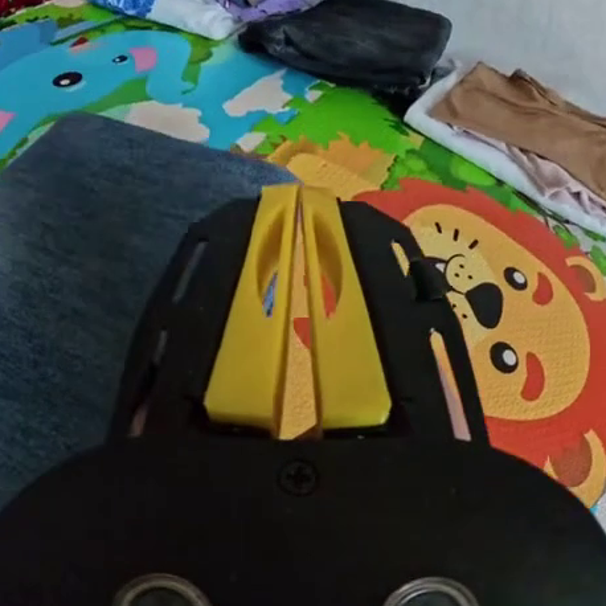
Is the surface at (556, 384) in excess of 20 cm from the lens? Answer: Yep
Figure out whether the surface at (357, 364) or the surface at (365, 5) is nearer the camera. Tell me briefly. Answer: The closer one is the surface at (357, 364).
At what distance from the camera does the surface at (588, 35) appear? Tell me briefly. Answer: Roughly 58.1 cm.
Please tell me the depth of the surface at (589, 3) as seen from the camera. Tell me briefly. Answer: About 52.1 cm.
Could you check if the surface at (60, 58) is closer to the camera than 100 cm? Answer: Yep
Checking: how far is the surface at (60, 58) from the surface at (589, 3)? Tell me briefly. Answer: About 121.0 cm.
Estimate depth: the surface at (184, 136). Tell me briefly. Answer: Roughly 49.2 cm.
